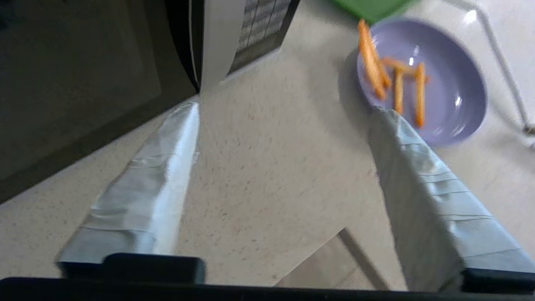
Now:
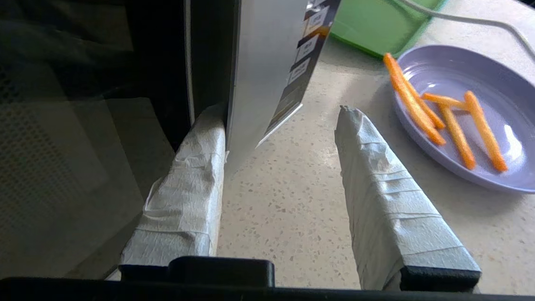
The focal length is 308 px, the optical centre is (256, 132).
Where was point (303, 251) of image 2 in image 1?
[259, 140]
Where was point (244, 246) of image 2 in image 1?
[224, 128]
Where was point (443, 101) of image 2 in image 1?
[399, 66]
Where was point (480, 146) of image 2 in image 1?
[412, 105]
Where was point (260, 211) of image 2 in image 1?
[240, 111]
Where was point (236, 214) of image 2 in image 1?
[224, 109]
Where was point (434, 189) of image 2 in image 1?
[364, 125]
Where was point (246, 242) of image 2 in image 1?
[226, 126]
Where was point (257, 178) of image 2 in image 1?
[242, 91]
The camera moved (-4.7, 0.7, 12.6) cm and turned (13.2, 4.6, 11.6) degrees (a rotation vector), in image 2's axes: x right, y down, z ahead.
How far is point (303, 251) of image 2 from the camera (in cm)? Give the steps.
Match in image 1: (259, 140)
Lens distortion: small
With the camera's turn undone = (259, 140) rotated by (-13.2, -4.6, -11.6) degrees = (243, 214)
Shift in x = 243 - 303 = -60 px
Pixels from centre = 243 - 256 = -13 px
Depth = (focal length · move right - pixels from centre · move ahead) / shift = (308 · (-4.7) - (-13) · 12.6) / (-60) = (-1447.6 - (-163.8)) / (-60) = -1283.8 / (-60) = 21.4 cm
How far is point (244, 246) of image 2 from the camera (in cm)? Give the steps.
Match in image 1: (224, 128)
Lens distortion: small
With the camera's turn undone = (224, 128) rotated by (-13.2, -4.6, -11.6) degrees = (205, 209)
Shift in x = 205 - 244 = -39 px
Pixels from centre = 205 - 256 = -51 px
Depth = (focal length · move right - pixels from centre · move ahead) / shift = (308 · (-4.7) - (-51) · 12.6) / (-39) = (-1447.6 - (-642.6)) / (-39) = -805 / (-39) = 20.6 cm
